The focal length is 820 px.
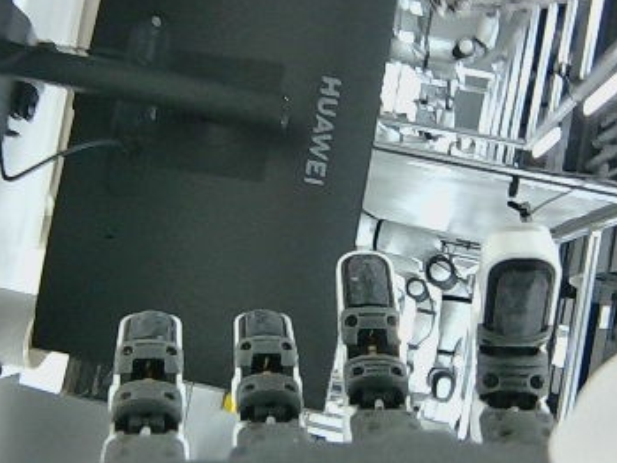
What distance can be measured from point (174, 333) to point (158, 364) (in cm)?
1.0

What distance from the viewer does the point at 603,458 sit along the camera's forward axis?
75 millimetres

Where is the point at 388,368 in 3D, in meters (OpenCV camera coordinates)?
(0.020, 0.034, 0.204)

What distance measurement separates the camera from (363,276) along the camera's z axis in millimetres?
228

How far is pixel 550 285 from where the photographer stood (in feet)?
0.628

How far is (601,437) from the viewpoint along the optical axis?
7.6cm

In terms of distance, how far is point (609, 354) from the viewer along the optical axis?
81 mm

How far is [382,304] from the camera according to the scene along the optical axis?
21.8cm

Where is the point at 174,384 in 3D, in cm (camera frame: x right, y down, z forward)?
(-3.3, 3.7, 20.1)

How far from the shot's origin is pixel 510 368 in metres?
0.194

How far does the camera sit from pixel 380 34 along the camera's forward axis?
648 mm

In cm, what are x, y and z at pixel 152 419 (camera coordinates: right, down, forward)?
(-3.6, 4.3, 18.9)

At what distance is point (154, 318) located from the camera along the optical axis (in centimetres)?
21.0
